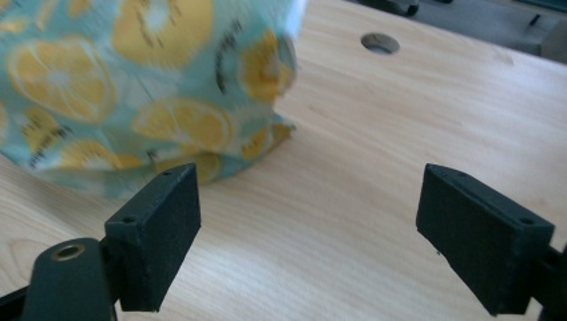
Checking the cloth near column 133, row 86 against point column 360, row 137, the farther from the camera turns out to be point column 360, row 137.
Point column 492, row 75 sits 340 millimeters from the camera.
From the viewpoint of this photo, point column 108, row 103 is 164 millimeters away.
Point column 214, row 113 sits 179 millimeters from the camera.
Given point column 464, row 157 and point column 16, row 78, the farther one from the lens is point column 464, row 157.
